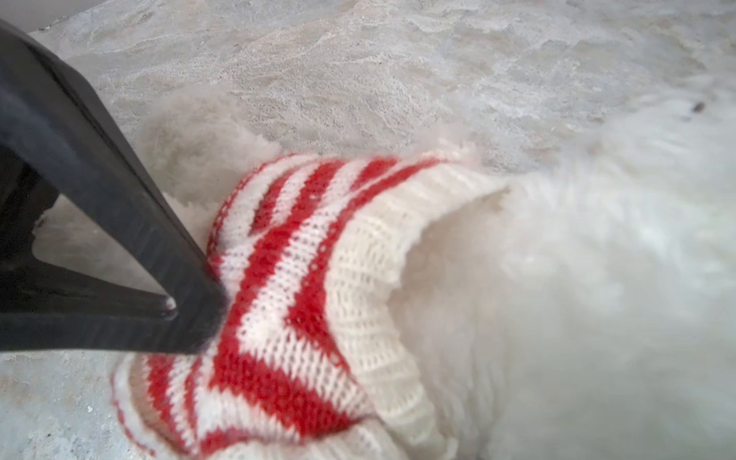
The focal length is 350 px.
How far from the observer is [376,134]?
0.834ft

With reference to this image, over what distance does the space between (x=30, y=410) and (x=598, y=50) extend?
0.43 metres

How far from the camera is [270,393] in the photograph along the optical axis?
7.6 cm

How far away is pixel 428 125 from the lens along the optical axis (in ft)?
0.85

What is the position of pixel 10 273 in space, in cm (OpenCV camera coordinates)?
(-9.3, 1.0, 7.6)

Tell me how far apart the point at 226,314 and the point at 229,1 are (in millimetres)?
388

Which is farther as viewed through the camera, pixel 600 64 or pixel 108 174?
pixel 600 64

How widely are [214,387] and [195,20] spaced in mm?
384

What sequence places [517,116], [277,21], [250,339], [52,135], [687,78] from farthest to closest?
[277,21], [687,78], [517,116], [250,339], [52,135]

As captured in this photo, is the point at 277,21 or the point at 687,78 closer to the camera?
the point at 687,78

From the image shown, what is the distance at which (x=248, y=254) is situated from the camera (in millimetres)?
92

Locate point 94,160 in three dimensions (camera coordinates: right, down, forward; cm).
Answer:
(-5.6, -1.3, 6.3)

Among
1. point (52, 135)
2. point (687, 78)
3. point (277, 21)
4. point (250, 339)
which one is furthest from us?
point (277, 21)

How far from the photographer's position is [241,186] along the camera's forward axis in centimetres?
12.5

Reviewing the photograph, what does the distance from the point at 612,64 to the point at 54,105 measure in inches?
13.72

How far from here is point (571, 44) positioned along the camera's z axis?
31.2 cm

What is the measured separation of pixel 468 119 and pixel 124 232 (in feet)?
0.79

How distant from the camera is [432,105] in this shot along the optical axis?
0.892 ft

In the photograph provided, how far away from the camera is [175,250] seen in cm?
7.6

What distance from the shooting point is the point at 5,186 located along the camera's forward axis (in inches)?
2.55

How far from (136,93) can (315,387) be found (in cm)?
31.6

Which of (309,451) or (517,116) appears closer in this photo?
(309,451)

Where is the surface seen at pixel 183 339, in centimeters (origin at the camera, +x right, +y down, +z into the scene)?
(-4.8, 2.7, 8.3)
